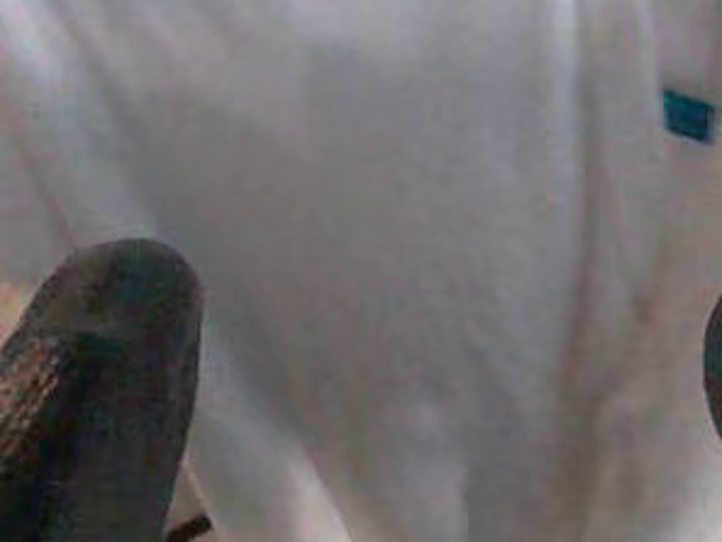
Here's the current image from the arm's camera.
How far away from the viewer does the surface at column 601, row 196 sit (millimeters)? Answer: Maybe 244 mm.
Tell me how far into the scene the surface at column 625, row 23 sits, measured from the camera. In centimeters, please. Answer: The surface at column 625, row 23 sits about 20.1 cm away.
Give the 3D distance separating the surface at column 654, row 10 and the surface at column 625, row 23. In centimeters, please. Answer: Roughly 0.6 cm in a straight line.
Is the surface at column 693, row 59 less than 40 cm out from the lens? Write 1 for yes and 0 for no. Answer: 1
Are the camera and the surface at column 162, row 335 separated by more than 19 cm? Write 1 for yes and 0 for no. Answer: 0
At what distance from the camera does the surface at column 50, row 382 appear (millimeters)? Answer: 69 mm or so.
